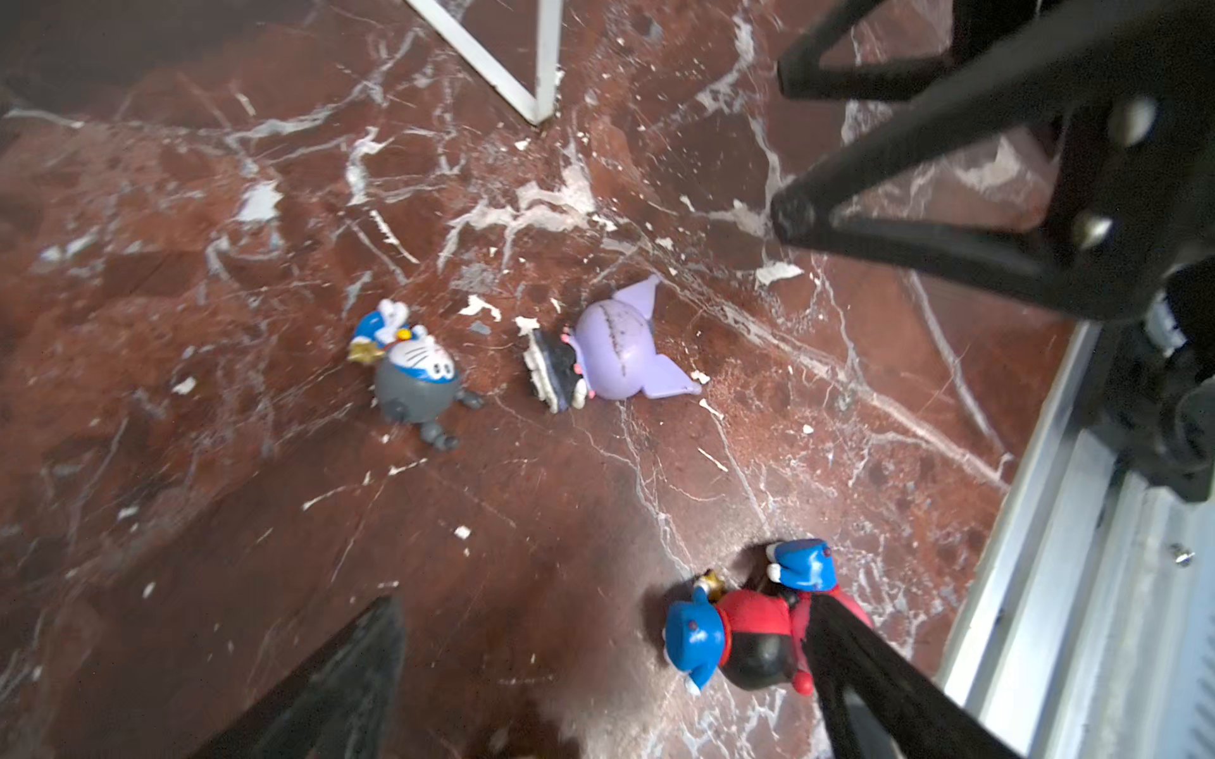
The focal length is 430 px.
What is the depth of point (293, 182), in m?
0.190
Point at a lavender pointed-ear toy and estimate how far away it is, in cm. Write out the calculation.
Pixel: (605, 359)
Edge pixels: (534, 386), (653, 342)
Span in pixels = sqrt((653 - 534)**2 + (386 - 342)**2) = 127 px
Actual span ~ 4.8 cm
Depth = focal length * actual span / span in pixels = 430 * 4.8 / 127 = 16.3 cm
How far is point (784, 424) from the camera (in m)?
0.198
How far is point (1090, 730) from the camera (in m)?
0.180
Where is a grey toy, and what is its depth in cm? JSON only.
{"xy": [419, 386], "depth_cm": 14.7}
